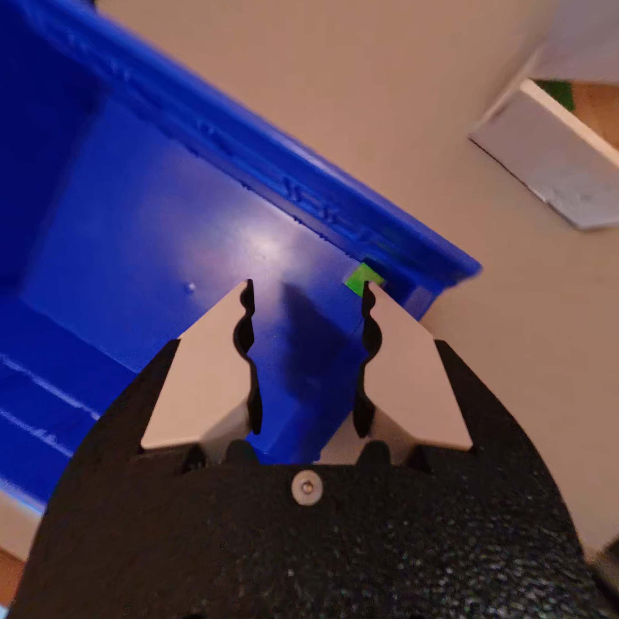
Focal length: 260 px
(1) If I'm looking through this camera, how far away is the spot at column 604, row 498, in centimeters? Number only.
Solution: 21.9
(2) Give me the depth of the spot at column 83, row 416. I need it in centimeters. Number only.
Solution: 17.5
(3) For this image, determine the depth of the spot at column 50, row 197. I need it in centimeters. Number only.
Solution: 20.7
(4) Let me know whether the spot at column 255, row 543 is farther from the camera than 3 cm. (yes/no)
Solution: Yes
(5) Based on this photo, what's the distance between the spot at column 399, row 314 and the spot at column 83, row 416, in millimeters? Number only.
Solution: 213
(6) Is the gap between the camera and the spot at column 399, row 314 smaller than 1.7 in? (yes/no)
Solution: No
